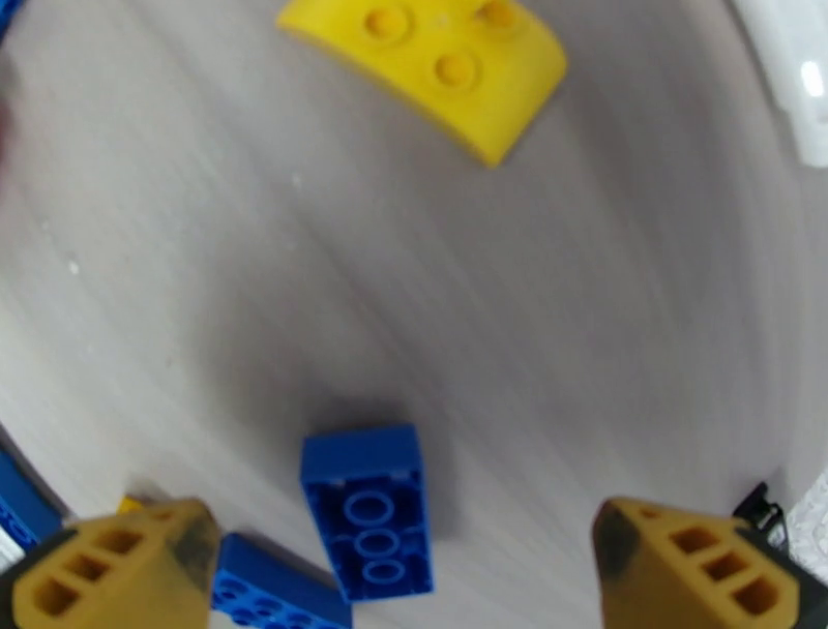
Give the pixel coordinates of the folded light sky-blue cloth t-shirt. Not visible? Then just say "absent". absent
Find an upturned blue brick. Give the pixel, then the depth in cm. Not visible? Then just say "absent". (366, 512), 11.1cm
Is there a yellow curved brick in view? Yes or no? Yes
